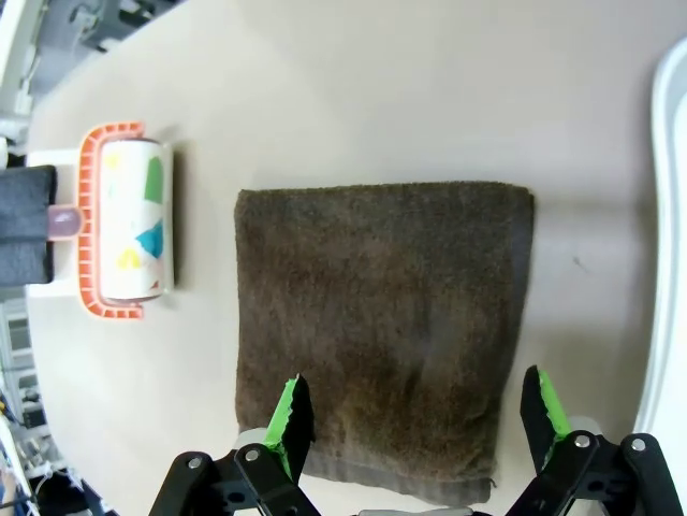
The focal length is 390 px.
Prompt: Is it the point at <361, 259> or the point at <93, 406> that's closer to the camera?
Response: point at <361, 259>

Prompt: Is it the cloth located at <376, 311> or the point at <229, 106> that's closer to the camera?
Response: cloth located at <376, 311>

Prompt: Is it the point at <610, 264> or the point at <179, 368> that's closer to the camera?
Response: point at <610, 264>

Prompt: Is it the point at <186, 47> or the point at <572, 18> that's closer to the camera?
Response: point at <572, 18>

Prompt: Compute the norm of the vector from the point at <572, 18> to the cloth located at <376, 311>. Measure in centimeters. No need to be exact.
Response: 17

